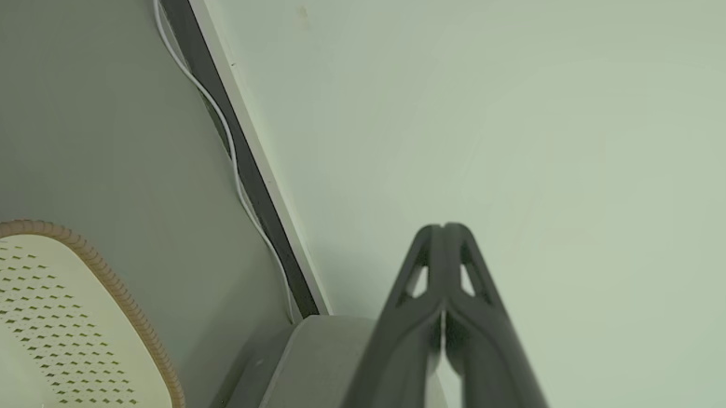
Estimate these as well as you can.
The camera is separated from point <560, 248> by sixty-eight centimetres.
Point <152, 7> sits sixty-four centimetres from the camera.
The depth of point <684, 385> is seventy-four centimetres.
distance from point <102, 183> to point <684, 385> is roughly ninety-seven centimetres
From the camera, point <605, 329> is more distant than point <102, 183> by sixteen centimetres.
